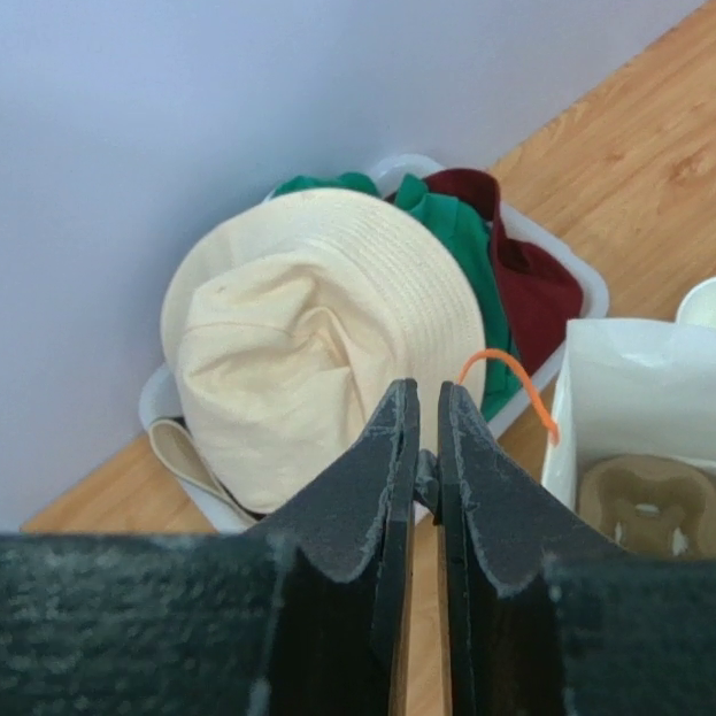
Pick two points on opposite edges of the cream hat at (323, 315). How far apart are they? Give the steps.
Physical size ≈ 21.2 cm
Endpoints: (183, 410), (437, 240)
Size in the image = sqrt((437 - 183)^2 + (410 - 240)^2) = 306 px
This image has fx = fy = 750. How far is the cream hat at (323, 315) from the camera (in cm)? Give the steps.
Distance = focal length * physical size / size in the image = 750 * 21.2 / 306 = 52.0 cm
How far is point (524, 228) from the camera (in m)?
0.638
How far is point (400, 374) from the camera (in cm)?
53.5
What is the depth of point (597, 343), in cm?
41.8
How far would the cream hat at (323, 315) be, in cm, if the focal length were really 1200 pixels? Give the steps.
Distance = focal length * physical size / size in the image = 1200 * 21.2 / 306 = 83.1 cm
